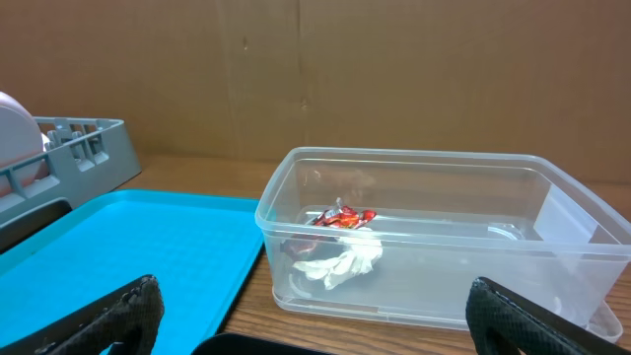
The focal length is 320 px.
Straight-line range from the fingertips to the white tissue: 20.1 centimetres.
